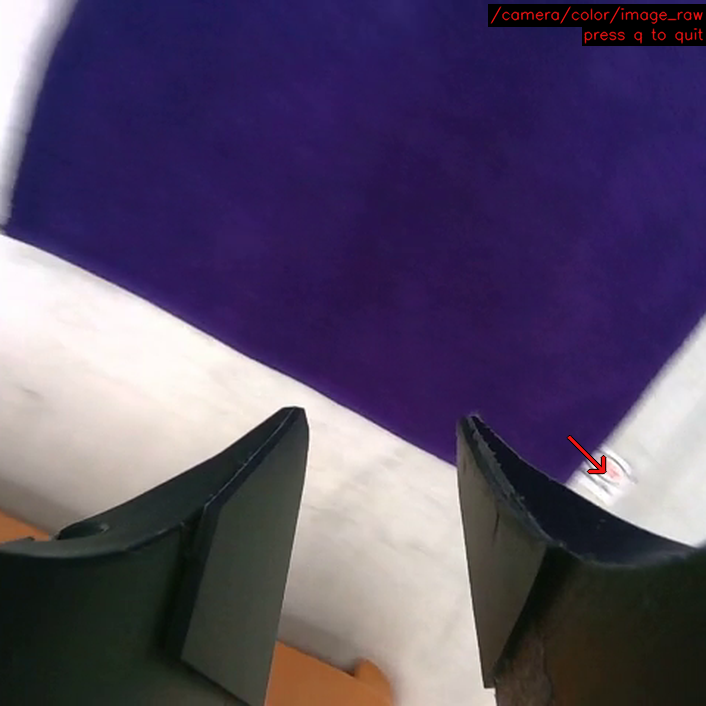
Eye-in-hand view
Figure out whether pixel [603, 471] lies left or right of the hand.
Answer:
Right
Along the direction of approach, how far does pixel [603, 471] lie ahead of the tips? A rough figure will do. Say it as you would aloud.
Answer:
Sixty-two millimetres
